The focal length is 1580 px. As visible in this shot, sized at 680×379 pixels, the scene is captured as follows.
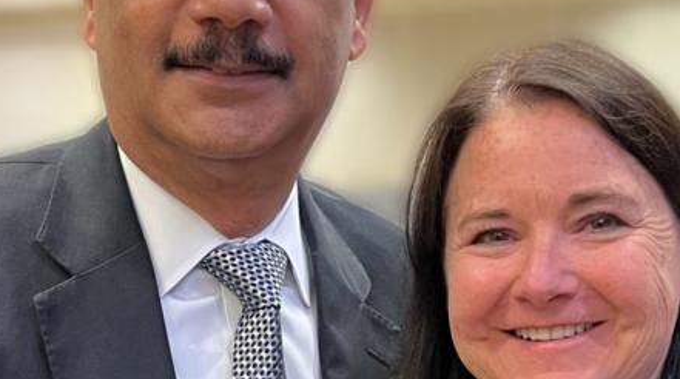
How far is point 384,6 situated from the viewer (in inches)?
463

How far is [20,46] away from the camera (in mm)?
12210

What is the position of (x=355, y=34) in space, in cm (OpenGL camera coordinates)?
(2, 16, -166)

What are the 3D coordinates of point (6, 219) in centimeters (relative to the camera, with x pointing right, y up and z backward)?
(-32, -3, -152)

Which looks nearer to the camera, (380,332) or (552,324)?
(552,324)

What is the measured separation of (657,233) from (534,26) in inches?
408

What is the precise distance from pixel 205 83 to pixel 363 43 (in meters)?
0.27

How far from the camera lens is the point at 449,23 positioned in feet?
38.2

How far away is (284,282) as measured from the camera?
5.39 feet

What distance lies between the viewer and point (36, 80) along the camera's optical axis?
12219mm

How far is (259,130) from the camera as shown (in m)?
1.51

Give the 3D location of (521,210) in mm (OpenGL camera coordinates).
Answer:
(161, -18, -1401)

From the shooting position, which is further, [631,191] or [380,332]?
[380,332]

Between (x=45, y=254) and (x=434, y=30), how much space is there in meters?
10.3

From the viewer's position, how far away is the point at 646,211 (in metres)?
1.40

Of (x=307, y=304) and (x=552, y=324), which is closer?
(x=552, y=324)

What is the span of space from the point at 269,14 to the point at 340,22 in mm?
105

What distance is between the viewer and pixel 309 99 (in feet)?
5.07

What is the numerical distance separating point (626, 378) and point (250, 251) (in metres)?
0.41

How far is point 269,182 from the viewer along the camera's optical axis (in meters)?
1.60

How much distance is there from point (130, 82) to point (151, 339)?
0.25m
